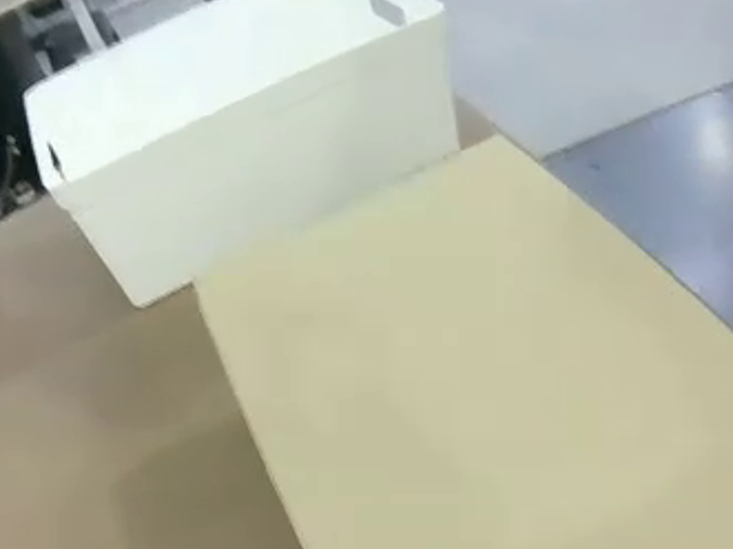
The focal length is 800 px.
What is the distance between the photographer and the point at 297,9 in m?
0.822

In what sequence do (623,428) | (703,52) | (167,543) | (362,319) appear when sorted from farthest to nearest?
(703,52)
(167,543)
(362,319)
(623,428)

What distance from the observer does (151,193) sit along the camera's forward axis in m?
0.620

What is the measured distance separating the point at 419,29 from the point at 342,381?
358 millimetres

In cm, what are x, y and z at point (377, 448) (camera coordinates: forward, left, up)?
(35.2, -0.5, -7.7)

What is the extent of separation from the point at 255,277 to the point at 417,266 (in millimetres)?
95

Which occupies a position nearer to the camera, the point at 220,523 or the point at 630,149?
the point at 220,523

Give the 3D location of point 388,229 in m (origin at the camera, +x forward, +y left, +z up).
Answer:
(0.466, -0.013, 0.026)

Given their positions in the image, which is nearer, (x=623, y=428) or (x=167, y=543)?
(x=623, y=428)

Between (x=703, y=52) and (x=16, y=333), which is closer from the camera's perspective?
(x=16, y=333)

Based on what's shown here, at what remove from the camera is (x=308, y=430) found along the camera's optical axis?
1.209ft

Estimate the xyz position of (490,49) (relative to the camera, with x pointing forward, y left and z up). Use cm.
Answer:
(302.8, -48.2, 87.8)

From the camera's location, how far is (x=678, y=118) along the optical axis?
2.460m

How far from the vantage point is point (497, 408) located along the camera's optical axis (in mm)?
353

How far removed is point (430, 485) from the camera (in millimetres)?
330

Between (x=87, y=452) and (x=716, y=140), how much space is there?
2.264m

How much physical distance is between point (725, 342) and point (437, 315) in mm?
143

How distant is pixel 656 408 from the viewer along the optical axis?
0.330m

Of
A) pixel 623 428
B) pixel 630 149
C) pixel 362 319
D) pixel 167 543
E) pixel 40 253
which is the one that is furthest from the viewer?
pixel 630 149

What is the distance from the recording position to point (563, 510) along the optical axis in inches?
12.05

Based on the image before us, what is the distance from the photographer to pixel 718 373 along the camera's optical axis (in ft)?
1.098

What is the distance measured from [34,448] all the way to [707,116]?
2.402 metres

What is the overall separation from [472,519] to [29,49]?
3.472 meters
